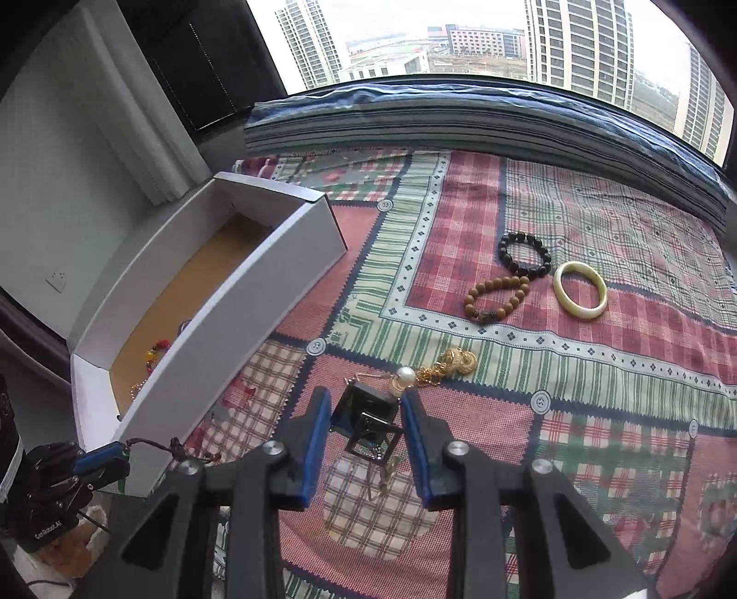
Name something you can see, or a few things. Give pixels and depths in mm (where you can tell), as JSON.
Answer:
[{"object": "black bead bracelet", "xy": [525, 256]}, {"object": "brown wooden bead bracelet", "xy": [495, 300]}, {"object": "black square-framed pendant", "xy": [369, 422], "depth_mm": 118}, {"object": "cream bangle", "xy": [581, 289]}, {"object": "folded blue blanket", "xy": [507, 120], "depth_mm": 361}, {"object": "pearl", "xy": [405, 375], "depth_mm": 272}]

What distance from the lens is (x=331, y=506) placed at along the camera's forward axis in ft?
0.741

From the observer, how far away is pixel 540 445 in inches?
8.08

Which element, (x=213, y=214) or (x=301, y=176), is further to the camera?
(x=301, y=176)

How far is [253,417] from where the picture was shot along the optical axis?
28.7 cm

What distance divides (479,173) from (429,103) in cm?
17.3

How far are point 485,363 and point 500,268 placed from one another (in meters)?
0.124

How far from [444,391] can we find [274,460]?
217 mm

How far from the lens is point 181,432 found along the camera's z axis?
0.932 ft

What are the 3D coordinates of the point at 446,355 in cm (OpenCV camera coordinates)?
(8.1, 3.6, 27.1)

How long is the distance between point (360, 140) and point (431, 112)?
0.163 metres

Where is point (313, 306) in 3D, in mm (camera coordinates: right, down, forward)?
(-63, -15, 350)

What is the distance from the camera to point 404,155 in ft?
1.521

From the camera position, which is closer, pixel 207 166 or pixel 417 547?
pixel 417 547

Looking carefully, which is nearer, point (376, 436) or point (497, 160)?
point (376, 436)

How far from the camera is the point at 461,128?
1.353 feet

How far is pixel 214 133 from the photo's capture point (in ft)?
2.210

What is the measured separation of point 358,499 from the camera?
0.225 m
